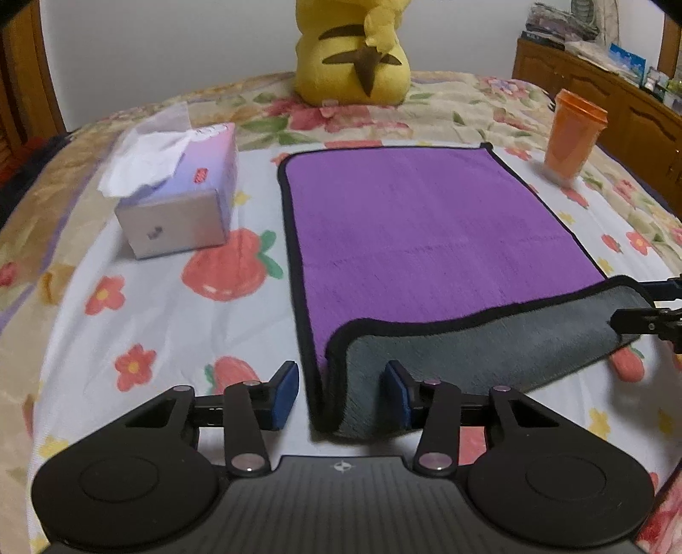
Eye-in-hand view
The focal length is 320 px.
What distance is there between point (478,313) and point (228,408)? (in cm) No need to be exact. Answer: Approximately 17 centimeters.
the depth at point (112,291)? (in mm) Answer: About 212 millimeters from the camera.
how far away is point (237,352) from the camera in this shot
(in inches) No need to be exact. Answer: It's 7 inches away.
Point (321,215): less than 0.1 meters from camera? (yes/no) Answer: no
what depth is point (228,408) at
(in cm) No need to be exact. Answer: Around 8 centimeters.
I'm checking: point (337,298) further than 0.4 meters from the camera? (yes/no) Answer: no
